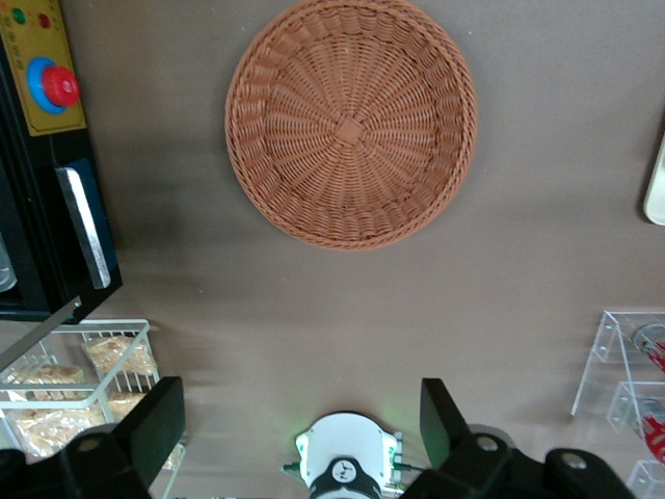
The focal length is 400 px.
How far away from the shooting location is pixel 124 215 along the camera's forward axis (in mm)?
591

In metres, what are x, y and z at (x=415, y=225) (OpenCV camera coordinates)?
(0.102, -0.038, 0.515)

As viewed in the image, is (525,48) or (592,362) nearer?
(525,48)

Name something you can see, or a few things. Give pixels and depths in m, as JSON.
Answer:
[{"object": "basket", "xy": [350, 122], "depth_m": 0.507}]

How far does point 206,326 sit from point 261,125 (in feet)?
1.142

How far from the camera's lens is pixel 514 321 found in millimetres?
638

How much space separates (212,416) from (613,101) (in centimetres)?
80.5

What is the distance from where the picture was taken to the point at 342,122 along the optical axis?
509 mm

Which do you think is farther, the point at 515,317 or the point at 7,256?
the point at 515,317

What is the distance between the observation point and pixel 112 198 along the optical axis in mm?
579

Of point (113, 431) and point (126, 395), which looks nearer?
point (113, 431)

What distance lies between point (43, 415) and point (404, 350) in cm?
55.9

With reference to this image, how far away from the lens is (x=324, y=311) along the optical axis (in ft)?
2.121

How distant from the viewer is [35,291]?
475mm

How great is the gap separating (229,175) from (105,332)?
13.79 inches

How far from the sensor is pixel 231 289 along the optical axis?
63.7 cm

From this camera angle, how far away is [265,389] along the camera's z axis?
72.4cm

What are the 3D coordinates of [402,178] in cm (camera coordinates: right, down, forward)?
(8.9, -10.2, 53.5)
